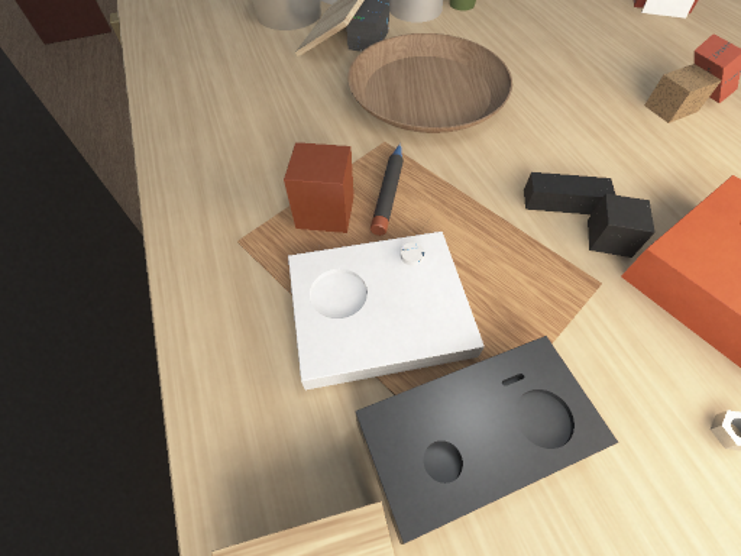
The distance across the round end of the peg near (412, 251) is 22 mm.
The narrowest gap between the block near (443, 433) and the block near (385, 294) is 14 mm.
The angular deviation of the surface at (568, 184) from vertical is 90°.
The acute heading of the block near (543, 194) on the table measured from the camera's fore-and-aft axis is 82°.
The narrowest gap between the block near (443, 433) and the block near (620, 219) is 139 mm.
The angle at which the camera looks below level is 57°.
